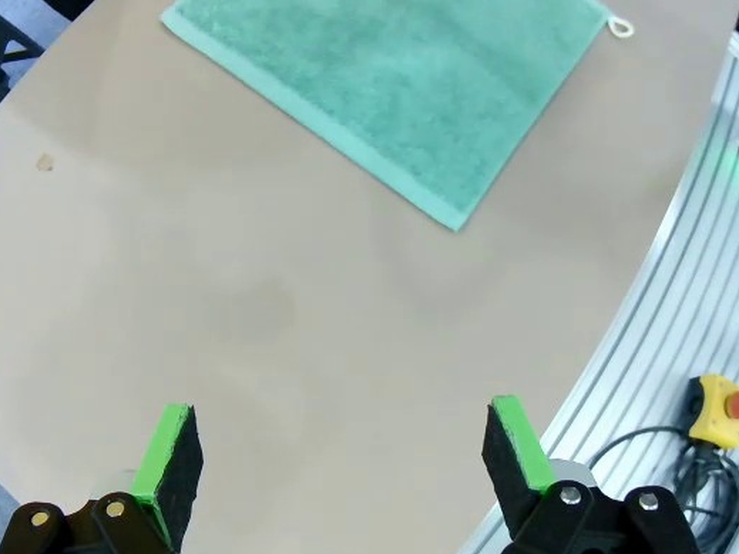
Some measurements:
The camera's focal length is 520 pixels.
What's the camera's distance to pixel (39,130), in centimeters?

40.1 cm

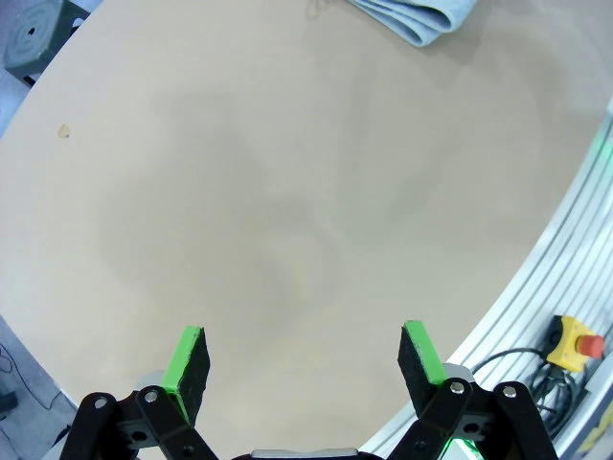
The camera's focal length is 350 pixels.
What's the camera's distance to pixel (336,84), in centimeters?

32.5 cm

